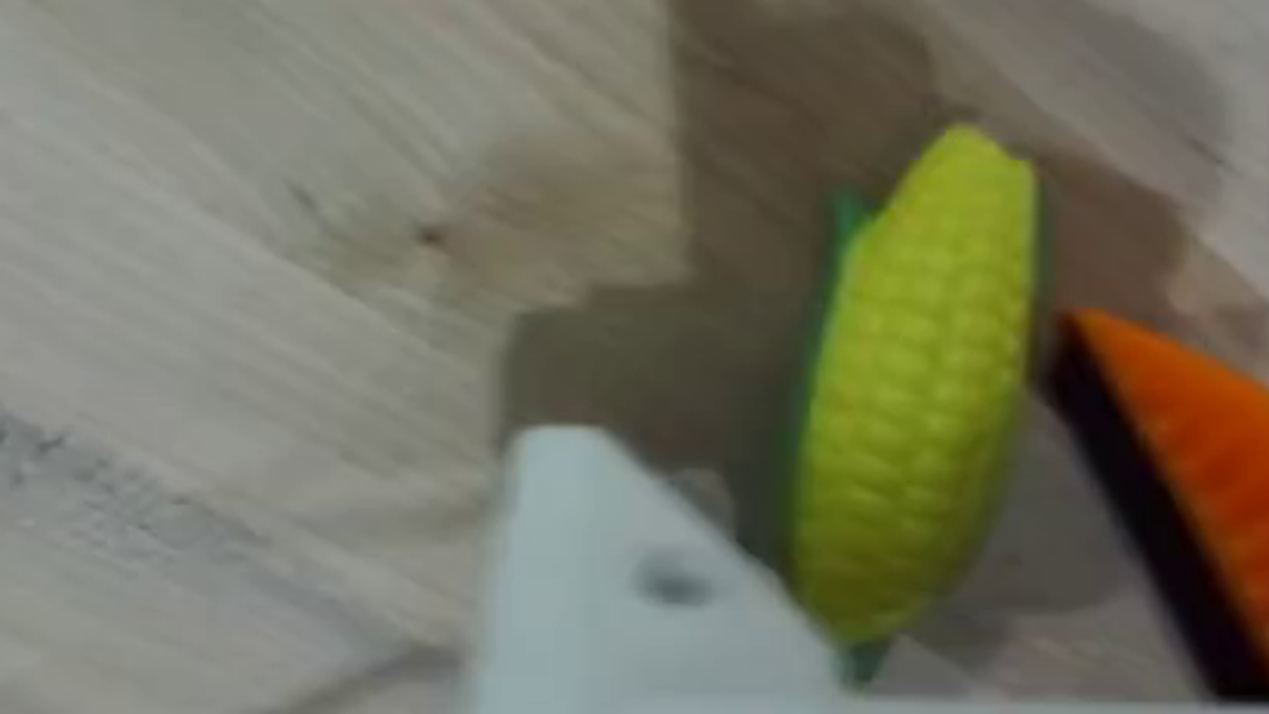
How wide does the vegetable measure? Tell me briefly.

Maybe 3.2 cm.

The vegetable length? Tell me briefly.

Best guess, 8.7 cm.

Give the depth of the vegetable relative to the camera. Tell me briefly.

Roughly 16.9 cm.

